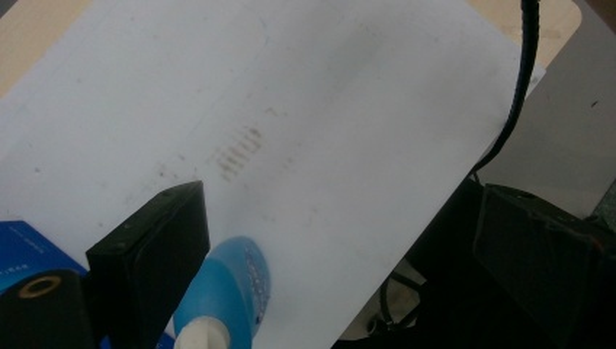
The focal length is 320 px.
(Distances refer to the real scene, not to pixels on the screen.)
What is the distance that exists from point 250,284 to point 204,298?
0.172ft

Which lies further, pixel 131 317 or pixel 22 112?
pixel 22 112

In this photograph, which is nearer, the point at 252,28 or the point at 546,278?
the point at 546,278

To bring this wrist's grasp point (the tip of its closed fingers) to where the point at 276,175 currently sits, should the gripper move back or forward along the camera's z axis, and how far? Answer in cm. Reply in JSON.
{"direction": "forward", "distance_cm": 27.8}

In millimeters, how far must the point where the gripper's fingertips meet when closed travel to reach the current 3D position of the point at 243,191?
290

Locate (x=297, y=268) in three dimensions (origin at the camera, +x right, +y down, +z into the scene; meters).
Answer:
(-0.014, 0.114, 0.386)

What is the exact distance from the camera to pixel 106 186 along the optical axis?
382 millimetres

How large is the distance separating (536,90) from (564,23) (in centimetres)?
85.3

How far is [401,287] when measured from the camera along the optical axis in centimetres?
97.0

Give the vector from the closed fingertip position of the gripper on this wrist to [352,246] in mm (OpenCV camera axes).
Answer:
(45, 81, 277)

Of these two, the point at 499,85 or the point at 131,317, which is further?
the point at 499,85

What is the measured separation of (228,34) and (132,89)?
0.453 ft

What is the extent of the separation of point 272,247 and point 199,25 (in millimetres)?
295

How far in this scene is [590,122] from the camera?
3.690 feet

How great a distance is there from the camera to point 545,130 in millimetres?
1115

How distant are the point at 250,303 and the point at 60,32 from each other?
0.413m

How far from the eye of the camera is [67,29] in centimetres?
39.2

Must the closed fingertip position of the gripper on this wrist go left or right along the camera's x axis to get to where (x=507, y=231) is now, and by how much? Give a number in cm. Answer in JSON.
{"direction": "right", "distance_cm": 4.3}

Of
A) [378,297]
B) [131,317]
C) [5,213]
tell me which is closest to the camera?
[131,317]

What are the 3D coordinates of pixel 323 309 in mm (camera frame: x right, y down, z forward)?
(18, 164, 385)

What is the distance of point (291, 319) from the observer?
383mm

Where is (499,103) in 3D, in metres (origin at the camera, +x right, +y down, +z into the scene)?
(0.248, -0.092, 0.408)

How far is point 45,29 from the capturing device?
0.394 metres

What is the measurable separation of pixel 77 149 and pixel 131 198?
90 mm

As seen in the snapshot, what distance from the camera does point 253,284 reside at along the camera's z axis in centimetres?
27.5

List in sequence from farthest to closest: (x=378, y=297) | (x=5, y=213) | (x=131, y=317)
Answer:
(x=378, y=297) > (x=5, y=213) > (x=131, y=317)

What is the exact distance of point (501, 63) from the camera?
0.411 m
